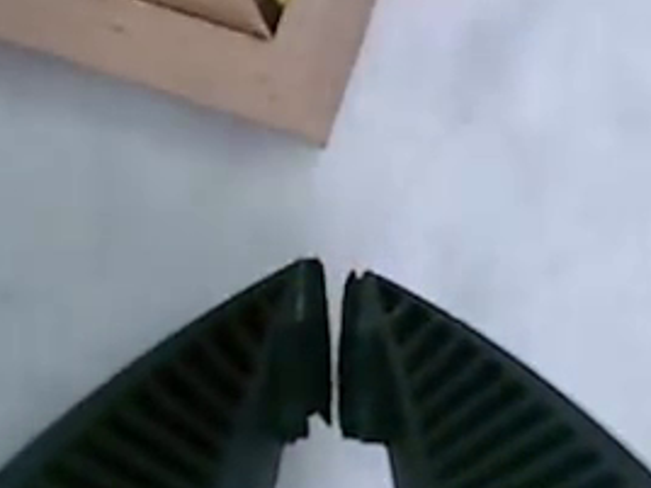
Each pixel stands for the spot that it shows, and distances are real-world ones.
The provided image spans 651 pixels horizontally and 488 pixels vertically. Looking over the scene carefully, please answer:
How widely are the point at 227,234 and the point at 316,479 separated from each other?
1.42 inches

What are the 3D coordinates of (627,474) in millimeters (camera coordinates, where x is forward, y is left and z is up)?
(96, -26, -20)

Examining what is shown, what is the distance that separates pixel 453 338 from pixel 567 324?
0.119ft

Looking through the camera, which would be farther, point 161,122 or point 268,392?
point 161,122

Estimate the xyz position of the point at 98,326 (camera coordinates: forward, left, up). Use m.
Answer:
(0.145, 0.029, -0.010)

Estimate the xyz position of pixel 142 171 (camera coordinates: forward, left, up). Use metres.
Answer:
(0.144, 0.024, 0.010)

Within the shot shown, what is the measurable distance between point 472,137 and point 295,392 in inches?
1.72

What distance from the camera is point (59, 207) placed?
144 mm

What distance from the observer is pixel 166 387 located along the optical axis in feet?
0.36

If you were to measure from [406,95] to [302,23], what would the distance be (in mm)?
17

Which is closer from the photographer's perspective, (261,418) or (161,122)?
(261,418)

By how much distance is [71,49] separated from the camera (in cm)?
13.6

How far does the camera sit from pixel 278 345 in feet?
0.38

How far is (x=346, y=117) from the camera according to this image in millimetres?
144

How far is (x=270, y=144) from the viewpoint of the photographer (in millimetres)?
144

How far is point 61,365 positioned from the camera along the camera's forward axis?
14.5 cm

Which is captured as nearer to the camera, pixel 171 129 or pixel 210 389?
pixel 210 389

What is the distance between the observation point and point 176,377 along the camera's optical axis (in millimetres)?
111

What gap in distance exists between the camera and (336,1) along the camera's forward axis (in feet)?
0.45
